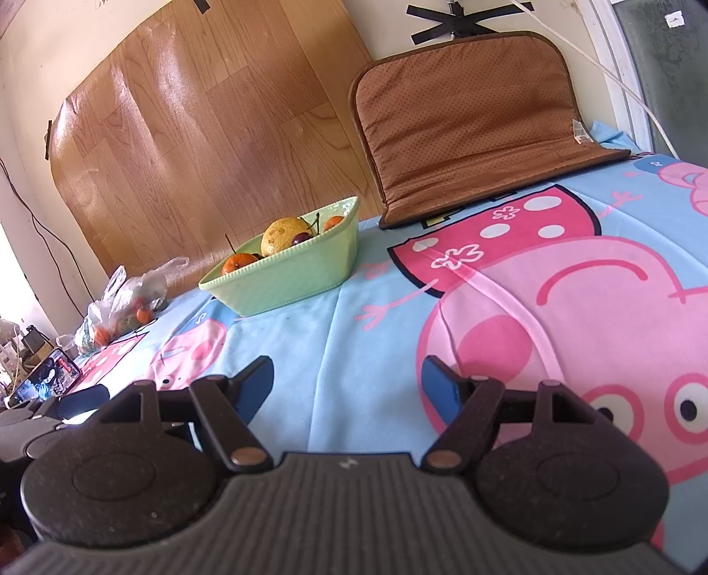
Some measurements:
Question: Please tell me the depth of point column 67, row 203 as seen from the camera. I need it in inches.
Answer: Roughly 23.3 in

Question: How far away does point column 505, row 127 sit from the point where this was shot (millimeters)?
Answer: Roughly 440 mm

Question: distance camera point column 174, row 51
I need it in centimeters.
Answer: Roughly 42.7 cm

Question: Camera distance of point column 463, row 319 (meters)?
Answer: Roughly 0.189 m

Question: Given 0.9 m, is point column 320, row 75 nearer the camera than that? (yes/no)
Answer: Yes

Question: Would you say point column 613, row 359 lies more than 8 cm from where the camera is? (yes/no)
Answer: Yes

